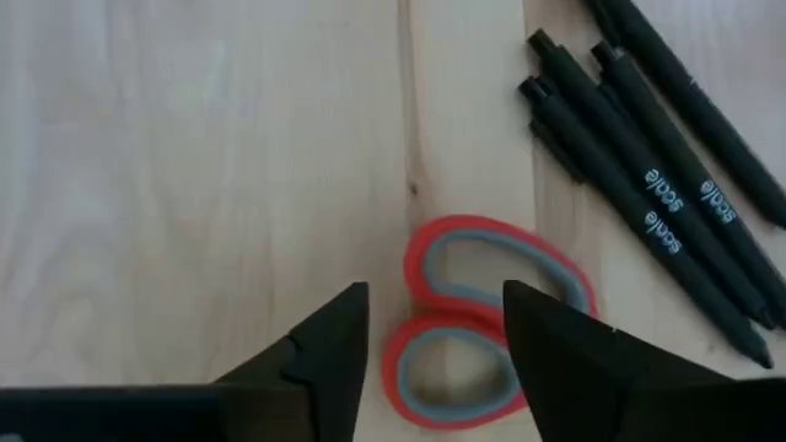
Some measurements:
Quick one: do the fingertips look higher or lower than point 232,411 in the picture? higher
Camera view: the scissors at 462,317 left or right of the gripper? right
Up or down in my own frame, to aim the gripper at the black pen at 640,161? up
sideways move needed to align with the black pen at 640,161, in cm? right 8.5 centimeters
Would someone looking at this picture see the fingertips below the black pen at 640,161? yes
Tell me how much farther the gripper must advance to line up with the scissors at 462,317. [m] about 0.027 meters
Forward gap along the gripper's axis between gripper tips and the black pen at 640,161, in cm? about 5.7 centimeters
